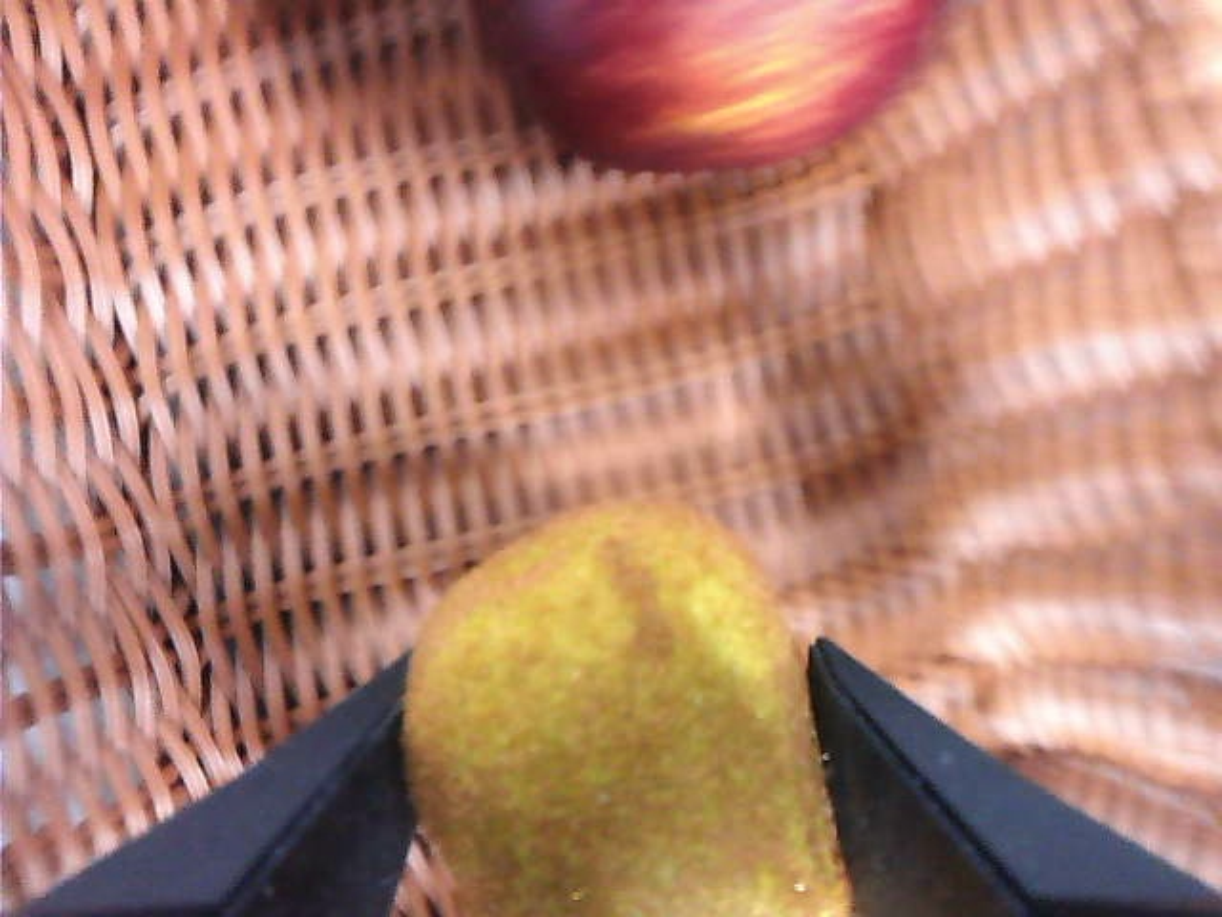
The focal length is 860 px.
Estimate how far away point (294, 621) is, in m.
0.158
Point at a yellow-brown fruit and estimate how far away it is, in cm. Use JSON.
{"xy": [621, 726], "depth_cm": 9.9}
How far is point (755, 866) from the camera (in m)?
0.102
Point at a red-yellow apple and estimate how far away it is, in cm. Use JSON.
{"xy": [707, 79], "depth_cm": 11.2}
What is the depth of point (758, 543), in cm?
16.2
